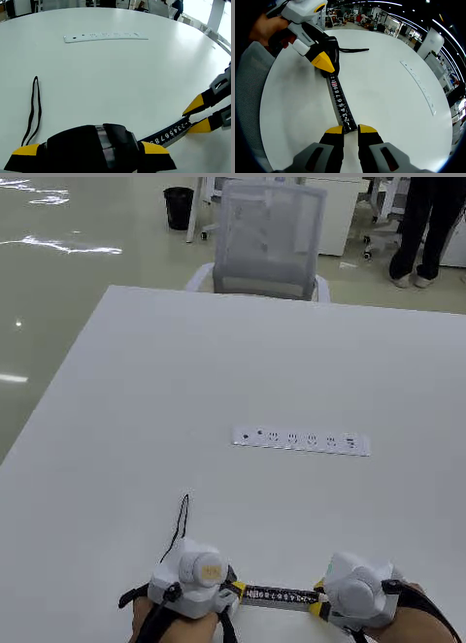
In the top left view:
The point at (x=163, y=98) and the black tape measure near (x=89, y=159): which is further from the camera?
The point at (x=163, y=98) is the farther one.
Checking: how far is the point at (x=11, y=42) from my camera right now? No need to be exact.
Maybe 29 centimeters.
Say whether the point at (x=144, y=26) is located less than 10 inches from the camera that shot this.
no
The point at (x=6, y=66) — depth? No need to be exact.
The depth is 21 centimeters.
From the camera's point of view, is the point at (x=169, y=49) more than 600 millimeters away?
no
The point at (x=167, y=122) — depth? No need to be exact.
The point at (x=167, y=122) sits about 19 centimeters away.
